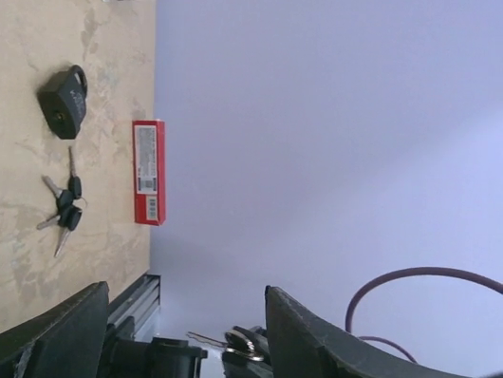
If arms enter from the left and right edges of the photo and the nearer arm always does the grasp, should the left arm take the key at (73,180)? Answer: yes
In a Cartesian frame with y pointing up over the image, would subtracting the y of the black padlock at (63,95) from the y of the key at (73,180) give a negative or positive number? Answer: negative
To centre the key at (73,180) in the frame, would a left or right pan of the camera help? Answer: left
